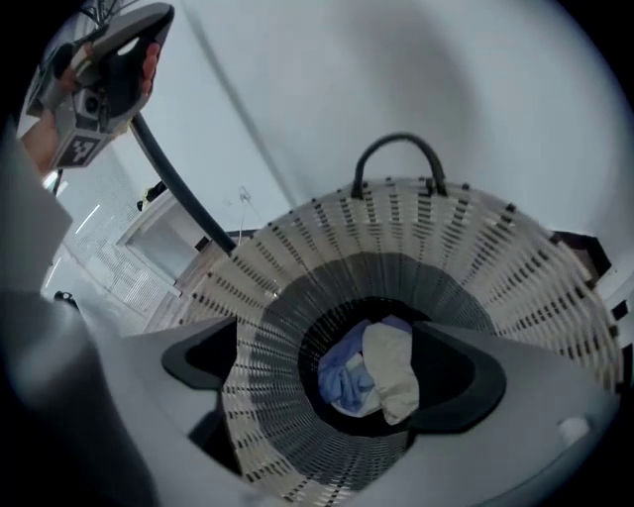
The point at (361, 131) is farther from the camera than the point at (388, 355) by 10.4 cm.
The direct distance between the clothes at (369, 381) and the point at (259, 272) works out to 34.1 cm.
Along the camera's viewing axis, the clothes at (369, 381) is 26.4 cm out.
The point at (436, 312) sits 23.7 cm from the camera.
